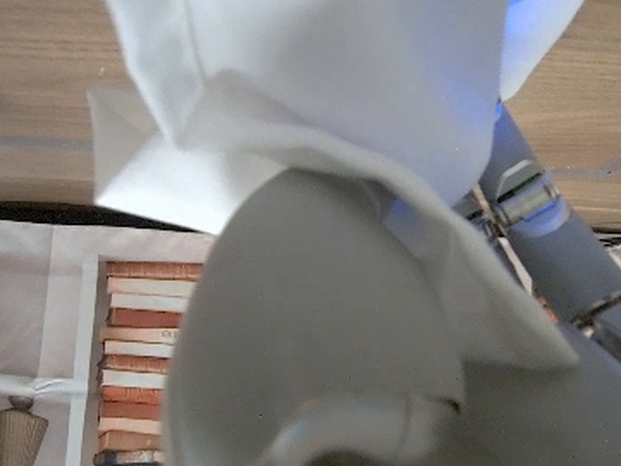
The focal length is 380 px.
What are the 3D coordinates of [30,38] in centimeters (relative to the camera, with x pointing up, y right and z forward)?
(7.7, -12.0, 18.3)

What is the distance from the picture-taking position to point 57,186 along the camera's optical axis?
0.450 meters

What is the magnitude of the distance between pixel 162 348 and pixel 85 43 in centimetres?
38.5

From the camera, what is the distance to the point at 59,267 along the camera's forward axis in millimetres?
515

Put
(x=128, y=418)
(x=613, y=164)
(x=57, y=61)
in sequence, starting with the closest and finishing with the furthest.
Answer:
(x=57, y=61) < (x=613, y=164) < (x=128, y=418)

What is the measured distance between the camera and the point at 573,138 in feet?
0.734

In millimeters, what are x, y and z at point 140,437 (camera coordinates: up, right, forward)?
(-234, -207, 482)

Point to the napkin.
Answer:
(331, 66)

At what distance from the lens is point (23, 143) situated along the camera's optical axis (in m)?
0.322

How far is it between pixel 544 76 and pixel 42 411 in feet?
1.995

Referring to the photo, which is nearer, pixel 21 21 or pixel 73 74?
pixel 21 21

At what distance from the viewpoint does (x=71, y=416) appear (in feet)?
1.615

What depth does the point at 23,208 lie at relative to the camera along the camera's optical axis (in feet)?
1.803

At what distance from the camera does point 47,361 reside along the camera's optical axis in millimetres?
502

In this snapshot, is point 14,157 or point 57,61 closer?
point 57,61

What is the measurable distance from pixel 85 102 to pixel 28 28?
6.5cm

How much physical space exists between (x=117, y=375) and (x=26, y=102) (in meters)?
0.350

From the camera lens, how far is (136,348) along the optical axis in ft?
1.632
